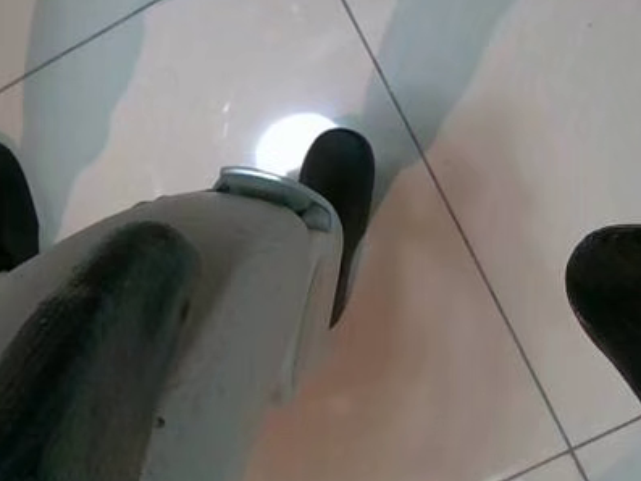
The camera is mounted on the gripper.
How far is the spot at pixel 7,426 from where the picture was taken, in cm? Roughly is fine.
6 cm or so.

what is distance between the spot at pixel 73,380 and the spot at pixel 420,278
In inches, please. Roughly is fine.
It comes to 22 in.

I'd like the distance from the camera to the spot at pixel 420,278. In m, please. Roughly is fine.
About 0.61 m.

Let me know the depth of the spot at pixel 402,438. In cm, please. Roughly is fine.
63 cm or so.

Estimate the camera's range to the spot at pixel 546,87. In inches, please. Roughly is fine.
Close to 22 in.

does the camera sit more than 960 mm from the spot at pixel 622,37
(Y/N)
N

